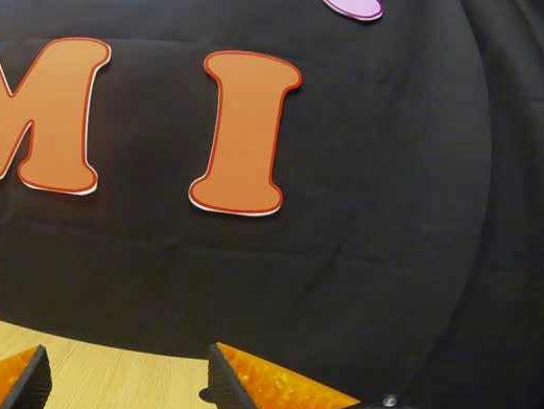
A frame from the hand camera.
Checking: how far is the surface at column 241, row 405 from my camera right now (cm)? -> Roughly 10.0 cm
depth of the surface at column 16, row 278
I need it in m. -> Roughly 0.478 m
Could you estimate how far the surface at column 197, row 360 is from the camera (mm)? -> Roughly 625 mm
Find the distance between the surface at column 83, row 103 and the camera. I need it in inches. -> Roughly 17.4 in
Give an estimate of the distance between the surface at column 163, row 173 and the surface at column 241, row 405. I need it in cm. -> Roughly 45.1 cm
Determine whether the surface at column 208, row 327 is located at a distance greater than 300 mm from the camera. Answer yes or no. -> Yes
